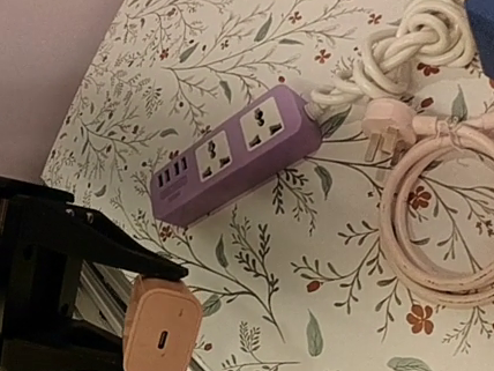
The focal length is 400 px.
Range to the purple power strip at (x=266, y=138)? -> around 27.6 centimetres
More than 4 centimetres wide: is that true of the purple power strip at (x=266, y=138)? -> yes
